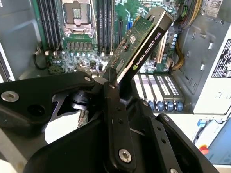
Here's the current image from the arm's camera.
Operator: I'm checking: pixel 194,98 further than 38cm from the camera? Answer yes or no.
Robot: no
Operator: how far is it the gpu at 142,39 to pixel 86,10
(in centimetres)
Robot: 24.7
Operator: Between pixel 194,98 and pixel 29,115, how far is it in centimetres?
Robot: 29.9
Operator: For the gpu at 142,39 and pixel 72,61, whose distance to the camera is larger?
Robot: pixel 72,61
